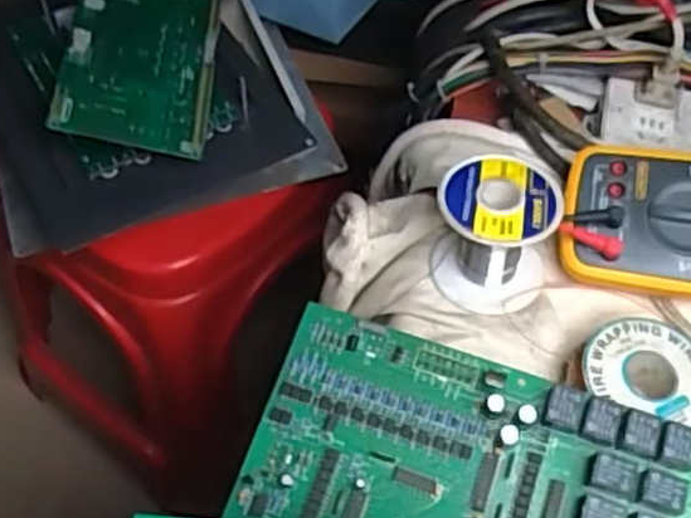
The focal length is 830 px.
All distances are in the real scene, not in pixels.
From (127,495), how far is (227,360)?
1.116ft

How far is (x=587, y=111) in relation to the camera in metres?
0.58

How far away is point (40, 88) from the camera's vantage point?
721mm

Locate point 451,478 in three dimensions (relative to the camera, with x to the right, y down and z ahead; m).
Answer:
(0.050, 0.103, 0.390)

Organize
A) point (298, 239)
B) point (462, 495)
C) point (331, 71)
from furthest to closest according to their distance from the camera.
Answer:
point (331, 71), point (298, 239), point (462, 495)

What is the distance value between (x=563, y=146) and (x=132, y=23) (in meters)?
0.40

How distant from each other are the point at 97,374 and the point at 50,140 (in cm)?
51.4

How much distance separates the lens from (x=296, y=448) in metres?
0.40

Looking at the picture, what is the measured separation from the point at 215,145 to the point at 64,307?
1.800 feet

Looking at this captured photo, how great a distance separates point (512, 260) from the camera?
45.8 centimetres

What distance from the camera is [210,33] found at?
0.73 meters

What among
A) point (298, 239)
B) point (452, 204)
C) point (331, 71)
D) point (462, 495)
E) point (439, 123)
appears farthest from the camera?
point (331, 71)

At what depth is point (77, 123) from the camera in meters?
0.64

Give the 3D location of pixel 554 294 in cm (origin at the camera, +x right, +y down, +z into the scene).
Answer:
(12.0, 2.1, 47.4)

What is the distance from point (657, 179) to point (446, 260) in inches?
5.07

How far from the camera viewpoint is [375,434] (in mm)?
400

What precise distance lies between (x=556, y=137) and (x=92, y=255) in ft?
1.39

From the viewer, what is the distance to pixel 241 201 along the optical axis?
76.0 centimetres

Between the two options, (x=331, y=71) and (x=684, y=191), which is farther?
(x=331, y=71)

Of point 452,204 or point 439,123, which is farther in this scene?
point 439,123

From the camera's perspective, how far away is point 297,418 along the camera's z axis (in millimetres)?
406

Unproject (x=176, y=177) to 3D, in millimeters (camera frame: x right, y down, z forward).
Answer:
(-141, -68, 695)

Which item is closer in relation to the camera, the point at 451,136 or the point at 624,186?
the point at 624,186
